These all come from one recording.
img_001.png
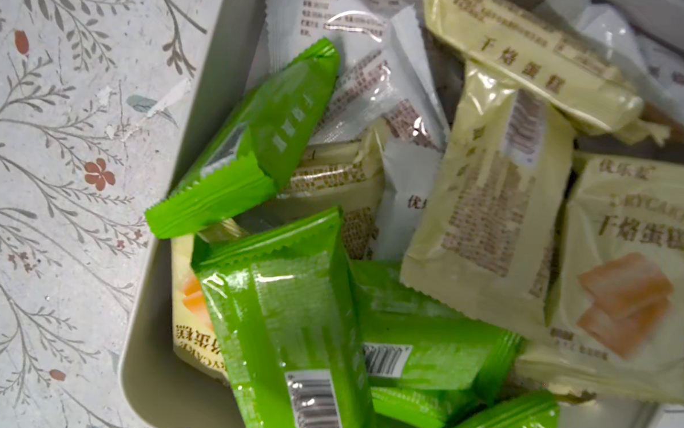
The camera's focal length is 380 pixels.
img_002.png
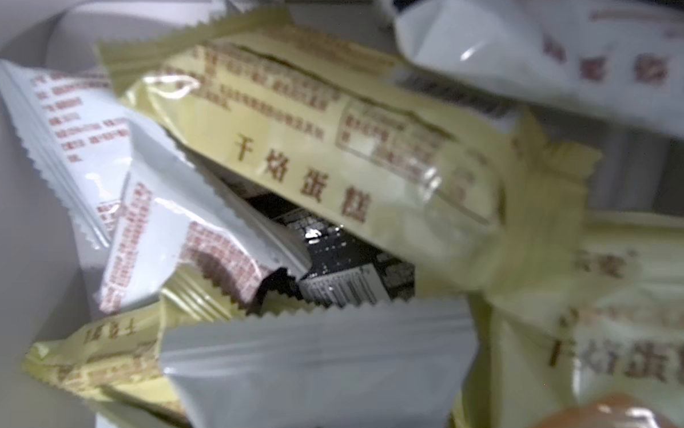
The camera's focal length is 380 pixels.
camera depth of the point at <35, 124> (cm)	10.4
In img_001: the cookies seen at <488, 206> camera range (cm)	11.8
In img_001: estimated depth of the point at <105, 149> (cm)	18.2
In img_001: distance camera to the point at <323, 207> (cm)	14.5
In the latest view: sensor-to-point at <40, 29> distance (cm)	11.0
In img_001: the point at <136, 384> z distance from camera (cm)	13.8
